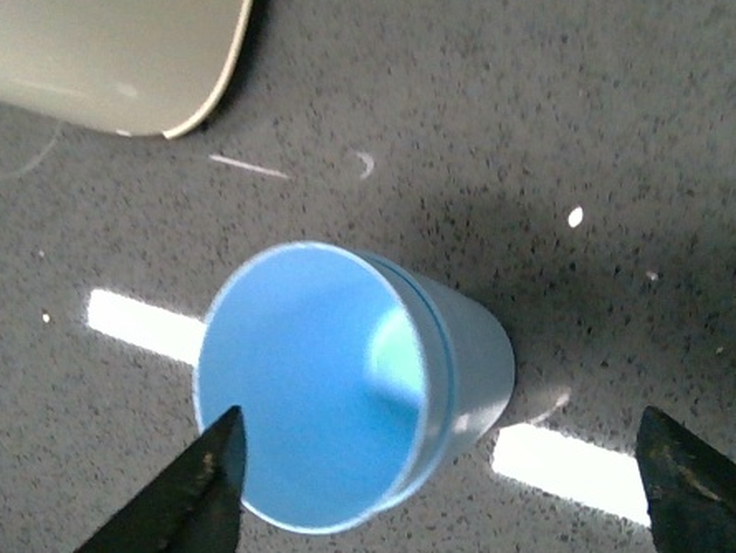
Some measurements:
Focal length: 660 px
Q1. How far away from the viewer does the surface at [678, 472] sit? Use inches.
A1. Looks like 3.4 in.

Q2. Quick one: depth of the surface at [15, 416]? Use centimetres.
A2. Its depth is about 37.6 cm.

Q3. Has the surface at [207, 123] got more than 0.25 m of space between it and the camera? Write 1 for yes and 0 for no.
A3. 1

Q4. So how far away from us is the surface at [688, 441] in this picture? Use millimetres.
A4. Estimated at 90 mm.

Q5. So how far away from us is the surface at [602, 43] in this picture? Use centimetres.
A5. It's roughly 22.8 cm from the lens.

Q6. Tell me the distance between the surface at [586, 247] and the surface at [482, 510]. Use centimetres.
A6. Approximately 10.3 cm.

